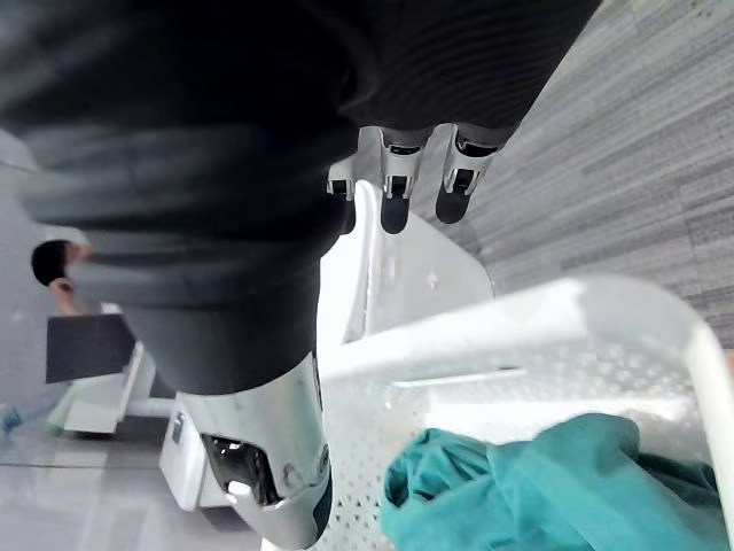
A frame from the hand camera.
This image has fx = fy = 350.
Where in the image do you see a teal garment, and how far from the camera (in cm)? column 539, row 483, 16.8cm
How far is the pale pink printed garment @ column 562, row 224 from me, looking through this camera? pale pink printed garment not visible
